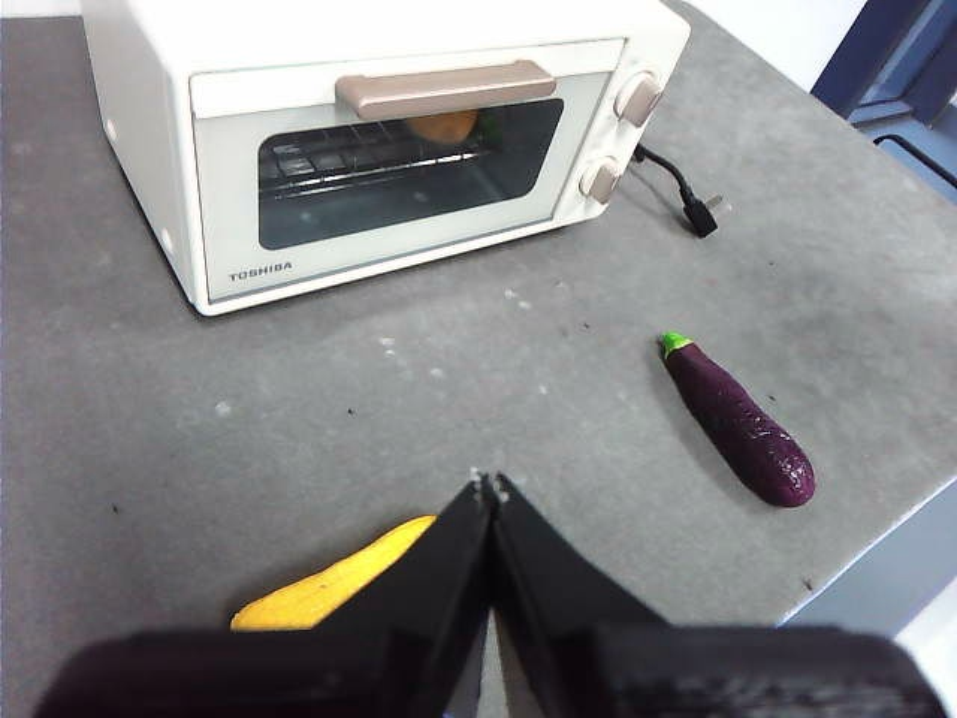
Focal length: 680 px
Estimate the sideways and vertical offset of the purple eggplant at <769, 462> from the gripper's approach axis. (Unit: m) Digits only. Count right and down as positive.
(0.197, 0.166)
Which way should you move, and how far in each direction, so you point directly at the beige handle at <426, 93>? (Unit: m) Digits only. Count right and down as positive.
(-0.035, -0.077)
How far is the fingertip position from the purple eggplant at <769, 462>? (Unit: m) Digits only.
0.411
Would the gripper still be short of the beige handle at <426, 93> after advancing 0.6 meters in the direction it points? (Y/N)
N
